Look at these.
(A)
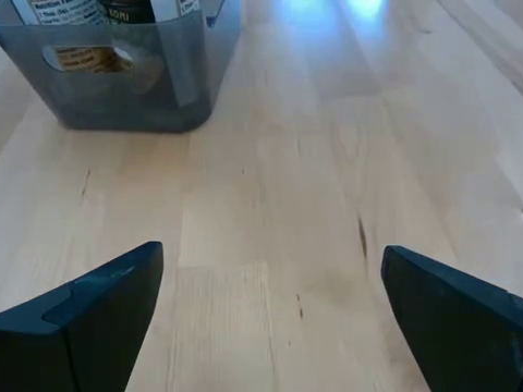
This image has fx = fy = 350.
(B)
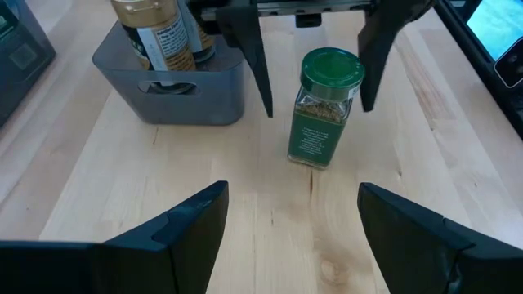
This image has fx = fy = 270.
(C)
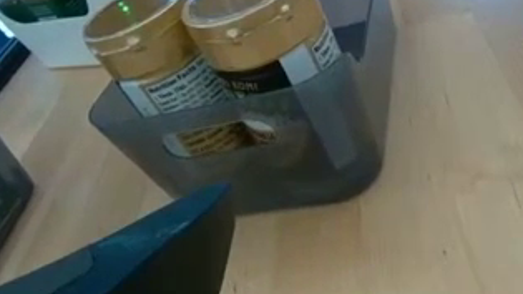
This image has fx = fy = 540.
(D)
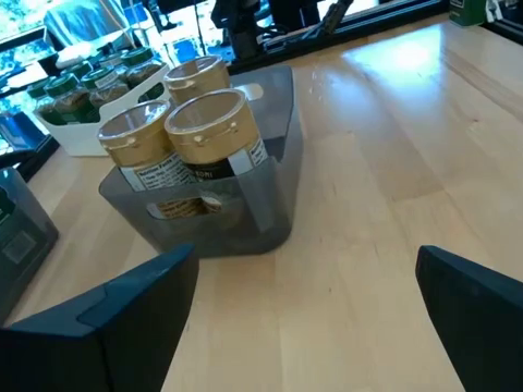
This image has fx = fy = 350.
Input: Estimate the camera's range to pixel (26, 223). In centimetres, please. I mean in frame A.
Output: 19.7cm
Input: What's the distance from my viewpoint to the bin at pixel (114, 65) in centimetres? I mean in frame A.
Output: 21.2cm
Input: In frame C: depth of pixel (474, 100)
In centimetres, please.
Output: 28.5cm
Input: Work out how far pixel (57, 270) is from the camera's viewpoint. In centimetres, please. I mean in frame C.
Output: 7.4cm
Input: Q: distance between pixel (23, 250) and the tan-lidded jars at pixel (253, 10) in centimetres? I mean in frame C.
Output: 24.4cm
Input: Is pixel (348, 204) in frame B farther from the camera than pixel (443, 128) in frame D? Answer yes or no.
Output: no
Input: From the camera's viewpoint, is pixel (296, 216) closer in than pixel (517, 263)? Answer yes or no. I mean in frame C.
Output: no
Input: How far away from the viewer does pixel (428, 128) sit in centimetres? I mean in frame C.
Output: 28.5cm
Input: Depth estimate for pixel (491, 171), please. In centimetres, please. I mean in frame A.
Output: 21.4cm
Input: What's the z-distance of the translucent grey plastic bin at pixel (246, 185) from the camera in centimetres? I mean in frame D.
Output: 23.7cm
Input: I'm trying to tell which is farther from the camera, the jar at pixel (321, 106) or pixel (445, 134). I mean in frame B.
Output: pixel (445, 134)
